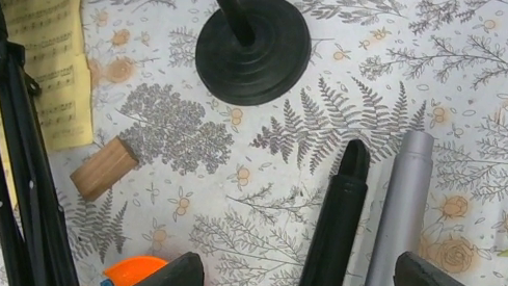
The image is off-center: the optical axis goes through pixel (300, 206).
Provide the 3D position vector of the black microphone in the camera's frame, axes x right, y down, z forward, in millimeters. (18, 52, 341)
